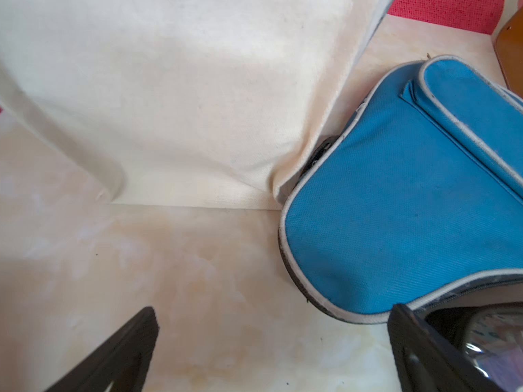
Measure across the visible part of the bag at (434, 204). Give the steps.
Physical size ≈ 17.9 cm
Edge pixels: (397, 66), (459, 294)
Apparent size = √((459 − 397)² + (294 − 66)²) = 236 px
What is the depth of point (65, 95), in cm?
8.5
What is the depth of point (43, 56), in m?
0.074
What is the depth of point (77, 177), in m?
0.169
